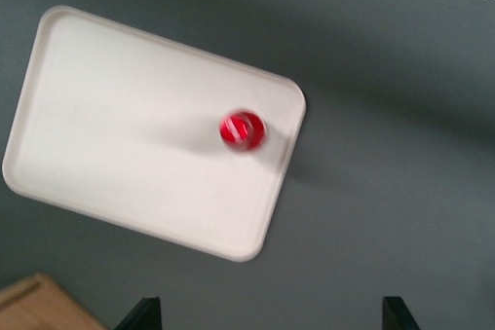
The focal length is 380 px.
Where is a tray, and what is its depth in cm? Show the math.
Position in the image: (92, 136)
Endpoints: (21, 93), (283, 177)
Size in the image = sqrt((283 - 21)**2 + (177 - 93)**2) = 275 px
Physical size ~ 38.9 cm
Depth = focal length * physical size / size in the image = 380 * 38.9 / 275 = 53.8 cm
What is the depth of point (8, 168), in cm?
53.1
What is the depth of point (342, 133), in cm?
54.5
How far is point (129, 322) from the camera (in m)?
0.12
